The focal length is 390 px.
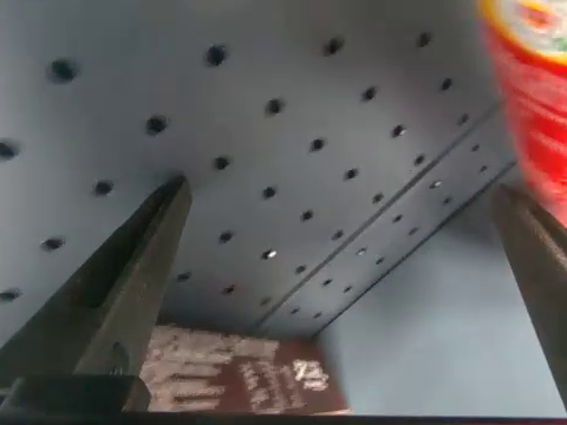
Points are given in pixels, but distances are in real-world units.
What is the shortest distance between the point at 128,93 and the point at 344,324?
0.587 feet

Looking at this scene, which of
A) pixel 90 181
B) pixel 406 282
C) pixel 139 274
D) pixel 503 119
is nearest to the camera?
pixel 139 274

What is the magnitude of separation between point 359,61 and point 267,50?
0.104 feet

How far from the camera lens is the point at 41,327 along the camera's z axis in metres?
0.074

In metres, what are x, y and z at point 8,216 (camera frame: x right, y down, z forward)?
(-0.075, 0.001, 0.111)

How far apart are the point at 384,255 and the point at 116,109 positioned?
0.154 metres

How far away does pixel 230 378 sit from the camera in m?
0.157

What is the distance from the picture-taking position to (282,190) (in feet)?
0.481

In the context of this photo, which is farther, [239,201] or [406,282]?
[406,282]

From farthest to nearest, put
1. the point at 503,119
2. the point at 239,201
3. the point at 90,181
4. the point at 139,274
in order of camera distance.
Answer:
the point at 503,119
the point at 239,201
the point at 90,181
the point at 139,274

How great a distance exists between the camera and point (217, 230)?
14.7cm

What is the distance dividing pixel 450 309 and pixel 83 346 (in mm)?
180

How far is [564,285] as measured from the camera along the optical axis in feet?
0.272

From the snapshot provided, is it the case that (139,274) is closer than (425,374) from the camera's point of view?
Yes

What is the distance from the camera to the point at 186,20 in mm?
95

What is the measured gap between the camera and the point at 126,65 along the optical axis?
0.097 metres

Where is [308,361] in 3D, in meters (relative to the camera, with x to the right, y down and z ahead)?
(0.014, 0.083, 0.213)

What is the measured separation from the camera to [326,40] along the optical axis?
0.370 feet

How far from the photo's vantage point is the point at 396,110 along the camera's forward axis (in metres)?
0.141

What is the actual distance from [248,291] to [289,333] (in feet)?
0.189

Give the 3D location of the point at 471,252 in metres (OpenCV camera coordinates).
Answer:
(0.101, 0.021, 0.201)

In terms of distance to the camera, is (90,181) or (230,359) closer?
(90,181)

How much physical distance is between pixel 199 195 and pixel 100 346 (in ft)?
0.216
